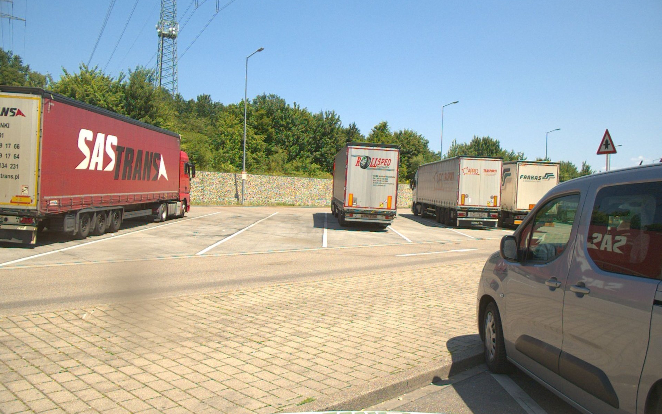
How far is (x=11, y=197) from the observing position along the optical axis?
14424mm

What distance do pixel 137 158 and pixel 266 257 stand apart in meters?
9.56

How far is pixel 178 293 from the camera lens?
8851 millimetres

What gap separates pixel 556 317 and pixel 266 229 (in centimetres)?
2138

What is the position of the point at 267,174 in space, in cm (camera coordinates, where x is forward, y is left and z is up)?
(5264, 594, 287)

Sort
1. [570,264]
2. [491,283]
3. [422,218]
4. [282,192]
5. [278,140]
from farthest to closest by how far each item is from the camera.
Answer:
[278,140], [282,192], [422,218], [491,283], [570,264]

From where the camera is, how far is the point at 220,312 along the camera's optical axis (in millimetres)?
6914

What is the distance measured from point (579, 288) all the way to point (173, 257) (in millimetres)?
12445

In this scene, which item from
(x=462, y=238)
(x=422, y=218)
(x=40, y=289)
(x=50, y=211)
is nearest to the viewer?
(x=40, y=289)

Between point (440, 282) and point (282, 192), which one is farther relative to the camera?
point (282, 192)

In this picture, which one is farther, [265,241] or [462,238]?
[462,238]

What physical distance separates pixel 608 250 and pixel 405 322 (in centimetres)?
349

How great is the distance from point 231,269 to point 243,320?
5.82 meters

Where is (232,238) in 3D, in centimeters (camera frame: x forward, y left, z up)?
(2054, 361, -109)

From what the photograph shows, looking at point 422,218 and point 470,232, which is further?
point 422,218

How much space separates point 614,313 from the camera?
3.23 m

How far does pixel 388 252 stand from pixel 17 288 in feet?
34.9

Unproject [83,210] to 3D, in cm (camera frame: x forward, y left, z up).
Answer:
(1730, 760, -11)

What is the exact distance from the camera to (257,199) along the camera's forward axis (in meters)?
49.8

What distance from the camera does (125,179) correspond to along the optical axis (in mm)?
20463

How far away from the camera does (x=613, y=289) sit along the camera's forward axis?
3.26 metres

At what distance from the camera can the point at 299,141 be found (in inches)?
2252

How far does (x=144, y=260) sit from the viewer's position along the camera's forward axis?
1400 centimetres
